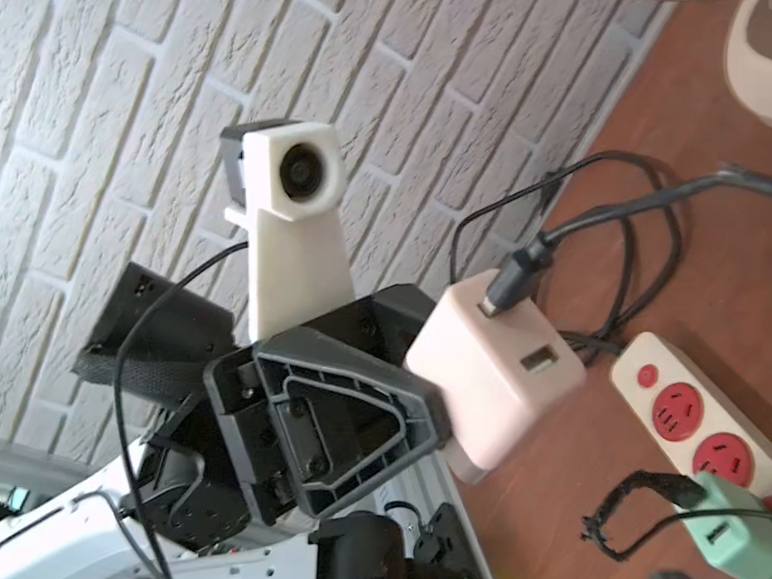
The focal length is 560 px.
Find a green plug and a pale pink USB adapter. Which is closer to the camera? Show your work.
Green plug: pixel (744, 547), depth ≈ 25.5 cm
Pale pink USB adapter: pixel (500, 364), depth ≈ 16.3 cm
Depths: 16.3 < 25.5
Answer: pale pink USB adapter
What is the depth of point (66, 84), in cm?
55.4
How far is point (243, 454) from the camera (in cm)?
23.3
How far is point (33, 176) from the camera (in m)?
0.58
